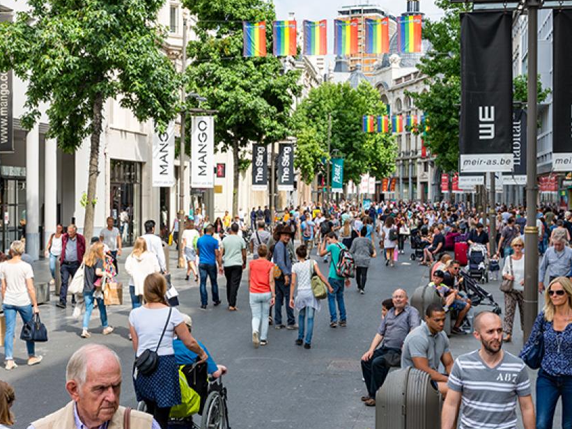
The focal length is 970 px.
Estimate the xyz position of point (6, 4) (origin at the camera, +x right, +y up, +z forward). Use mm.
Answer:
(-8712, 6552, 29996)

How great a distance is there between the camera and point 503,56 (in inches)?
469

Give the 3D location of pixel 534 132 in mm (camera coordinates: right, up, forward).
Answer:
(3128, 1030, 12286)

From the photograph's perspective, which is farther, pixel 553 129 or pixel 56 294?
pixel 56 294

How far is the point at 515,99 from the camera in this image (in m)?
41.7

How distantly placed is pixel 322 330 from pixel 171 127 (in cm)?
1280

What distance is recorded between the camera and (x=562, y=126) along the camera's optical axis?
38.9ft

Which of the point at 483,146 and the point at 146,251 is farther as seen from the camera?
the point at 146,251

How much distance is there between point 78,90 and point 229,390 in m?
12.1

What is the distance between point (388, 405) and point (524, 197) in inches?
2738

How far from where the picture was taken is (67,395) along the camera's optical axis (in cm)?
1082

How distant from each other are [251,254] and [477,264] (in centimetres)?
1370

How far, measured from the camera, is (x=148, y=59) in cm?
2100

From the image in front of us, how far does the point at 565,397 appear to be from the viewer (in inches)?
291

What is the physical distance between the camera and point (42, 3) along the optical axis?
71.5 ft

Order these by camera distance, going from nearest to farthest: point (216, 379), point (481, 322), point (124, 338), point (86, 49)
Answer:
point (481, 322) → point (216, 379) → point (124, 338) → point (86, 49)

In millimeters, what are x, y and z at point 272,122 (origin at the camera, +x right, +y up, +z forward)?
(-555, 3825, 40455)

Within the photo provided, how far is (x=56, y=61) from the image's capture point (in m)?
20.2

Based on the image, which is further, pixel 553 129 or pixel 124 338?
pixel 124 338

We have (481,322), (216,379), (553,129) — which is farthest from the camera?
(553,129)

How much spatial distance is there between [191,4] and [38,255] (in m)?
11.9

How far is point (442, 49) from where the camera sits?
3913cm

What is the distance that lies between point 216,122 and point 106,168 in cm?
643
